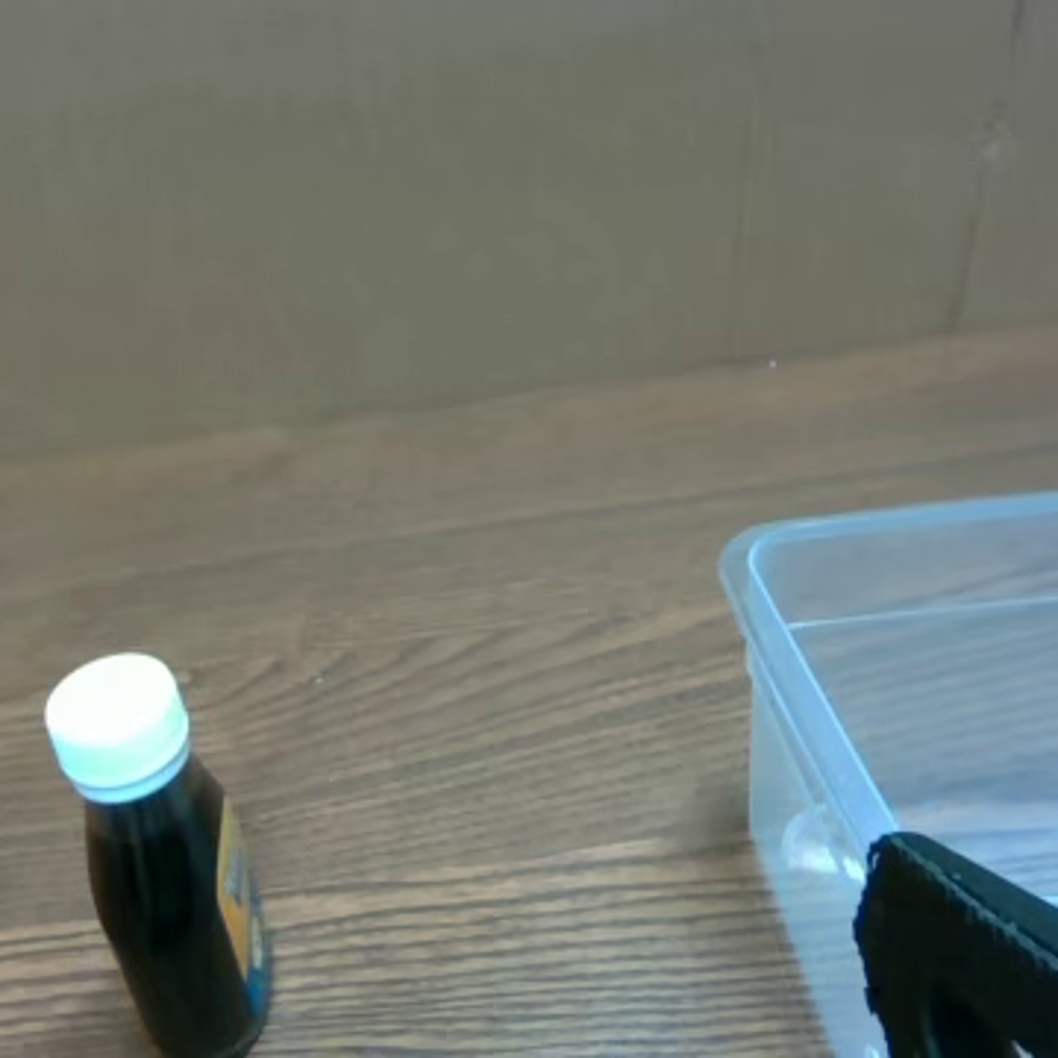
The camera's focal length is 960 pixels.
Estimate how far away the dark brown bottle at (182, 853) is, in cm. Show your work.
Actual size ≈ 3.5 cm
Edge pixels: (93, 878), (238, 838)
Size in pixels = √((238 - 93)² + (878 - 838)²) = 150 px
Depth = focal length · actual size / size in pixels = 960 · 3.5 / 150 = 22.4 cm
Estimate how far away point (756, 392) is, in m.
0.573
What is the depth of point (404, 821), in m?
0.318
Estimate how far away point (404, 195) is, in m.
0.548
